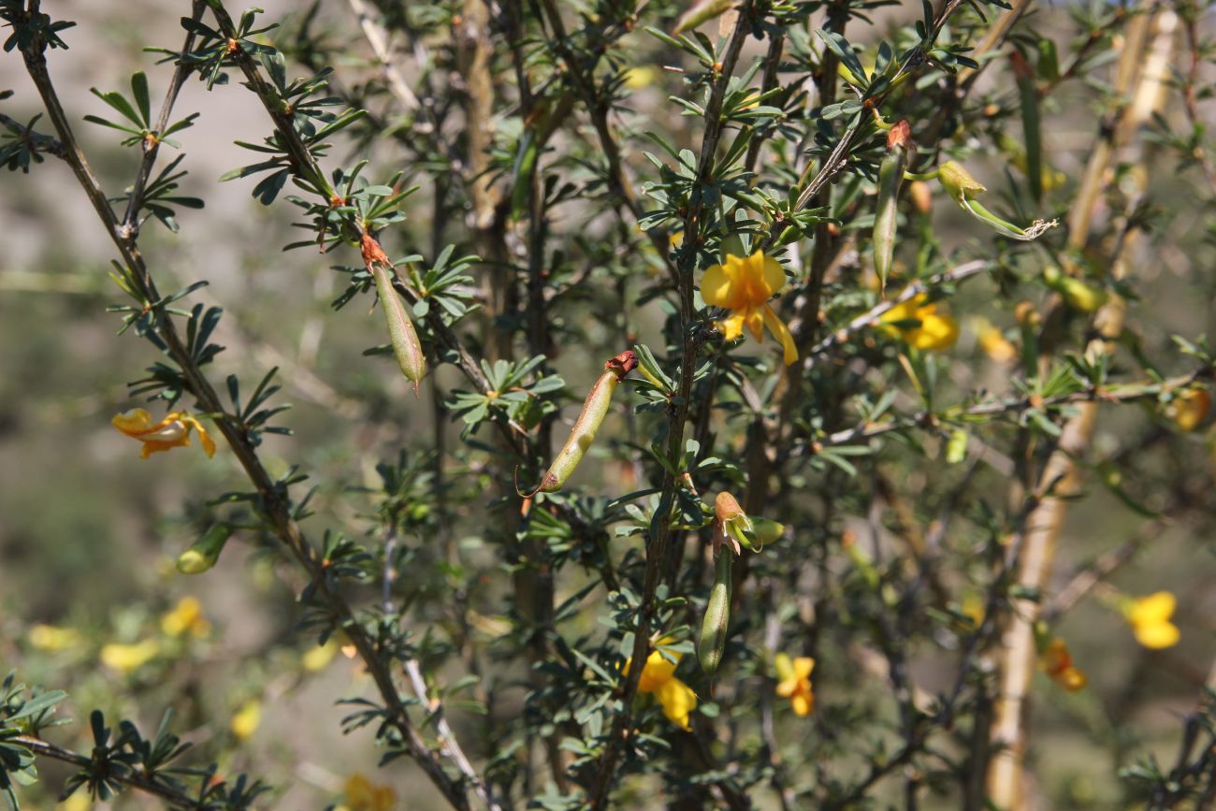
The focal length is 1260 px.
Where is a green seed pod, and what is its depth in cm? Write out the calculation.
Pixel: (889, 197)
Edge pixels: (883, 288), (900, 122)
Size in the image = √((900 − 883)² + (288 − 122)²) = 167 px
Real size ≈ 3.3 cm
Depth = focal length × real size ÷ size in the image = 1260 × 3.3 ÷ 167 = 24.9 cm
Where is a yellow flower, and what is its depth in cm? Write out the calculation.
Pixel: (748, 298)
Edge pixels: (725, 262), (791, 363)
Size in the image = √((791 − 725)² + (363 − 262)²) = 121 px
Real size ≈ 2.4 cm
Depth = focal length × real size ÷ size in the image = 1260 × 2.4 ÷ 121 = 25.0 cm
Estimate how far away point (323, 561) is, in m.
0.334
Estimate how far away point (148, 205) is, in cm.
28.9
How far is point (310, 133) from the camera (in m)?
0.282
